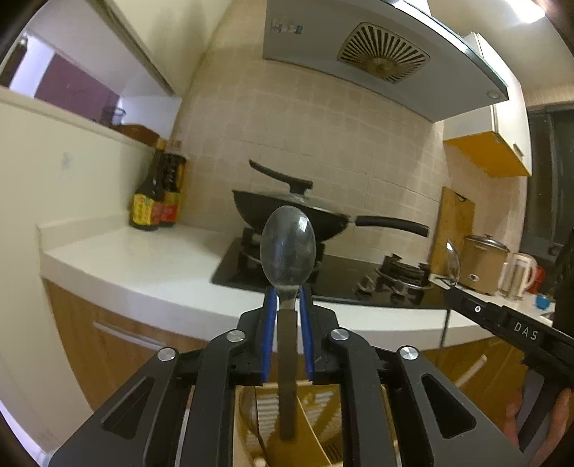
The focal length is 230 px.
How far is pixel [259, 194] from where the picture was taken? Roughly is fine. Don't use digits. forty-six centimetres
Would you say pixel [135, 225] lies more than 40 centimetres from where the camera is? yes
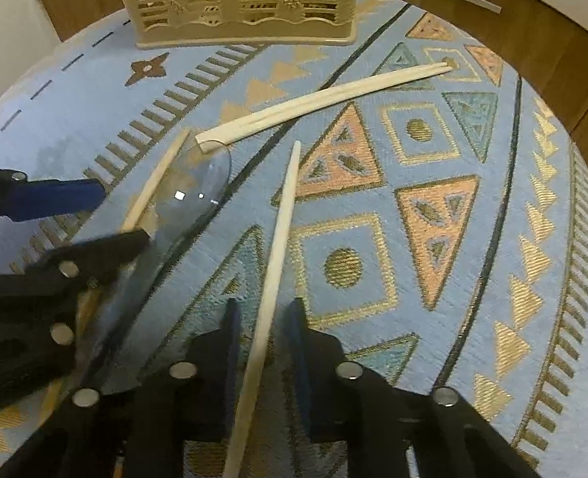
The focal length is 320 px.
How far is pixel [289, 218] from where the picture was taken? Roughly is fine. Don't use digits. fifteen centimetres
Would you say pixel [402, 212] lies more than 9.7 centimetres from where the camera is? yes
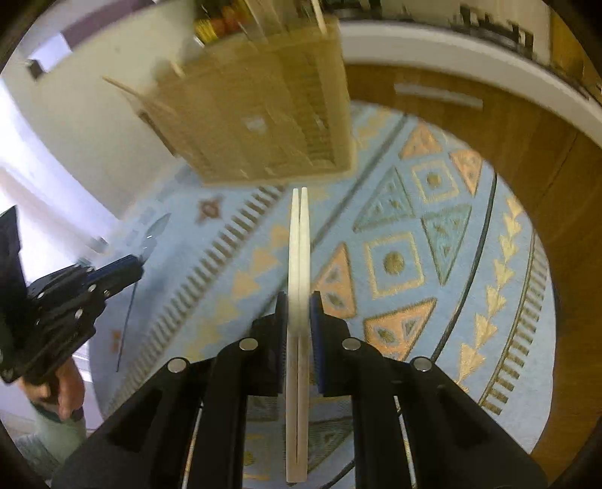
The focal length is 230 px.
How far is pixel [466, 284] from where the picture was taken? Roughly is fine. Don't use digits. fifteen centimetres
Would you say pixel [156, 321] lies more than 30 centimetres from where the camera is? no
